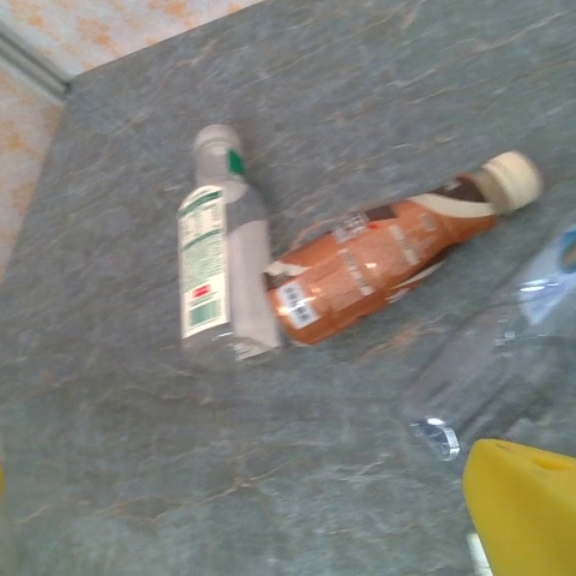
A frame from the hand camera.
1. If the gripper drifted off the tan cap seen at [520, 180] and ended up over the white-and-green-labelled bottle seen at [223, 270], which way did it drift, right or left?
left
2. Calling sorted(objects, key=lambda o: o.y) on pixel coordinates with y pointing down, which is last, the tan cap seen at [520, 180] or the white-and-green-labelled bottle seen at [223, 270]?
the white-and-green-labelled bottle
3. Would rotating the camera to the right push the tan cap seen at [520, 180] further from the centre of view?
no
